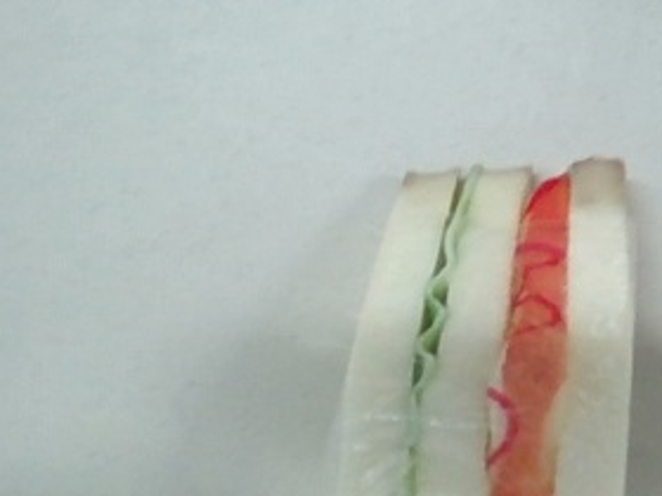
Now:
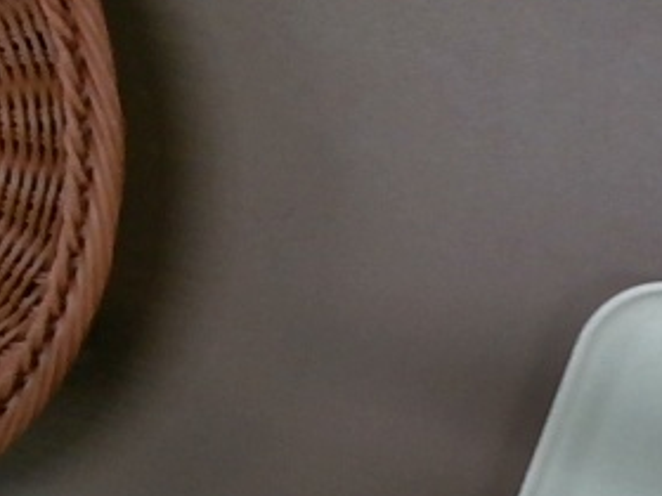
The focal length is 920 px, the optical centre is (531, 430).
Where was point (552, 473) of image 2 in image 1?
out of view
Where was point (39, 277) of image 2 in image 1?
out of view
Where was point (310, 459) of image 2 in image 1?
out of view
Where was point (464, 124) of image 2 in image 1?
out of view
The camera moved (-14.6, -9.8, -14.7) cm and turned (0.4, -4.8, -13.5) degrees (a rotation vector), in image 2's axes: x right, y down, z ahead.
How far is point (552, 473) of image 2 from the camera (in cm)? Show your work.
Same point in image 1: out of view, so can't triangulate
Depth by eye ≈ 35.6 cm
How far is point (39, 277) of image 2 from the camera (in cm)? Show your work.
Same point in image 1: out of view, so can't triangulate
Depth by eye ≈ 35.0 cm
